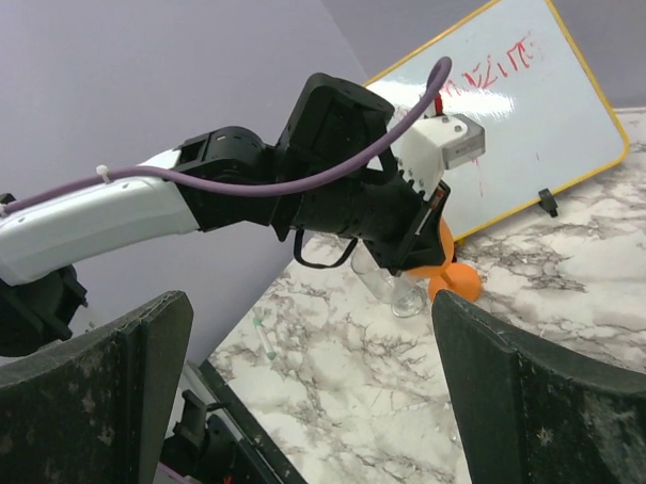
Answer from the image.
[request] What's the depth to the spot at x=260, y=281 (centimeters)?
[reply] 92 centimeters.
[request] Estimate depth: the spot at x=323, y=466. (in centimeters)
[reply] 52 centimeters.
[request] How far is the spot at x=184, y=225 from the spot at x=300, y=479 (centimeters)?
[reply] 38 centimeters.
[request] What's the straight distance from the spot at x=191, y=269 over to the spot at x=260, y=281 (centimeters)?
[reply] 15 centimeters.
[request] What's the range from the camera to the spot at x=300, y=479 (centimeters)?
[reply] 53 centimeters.
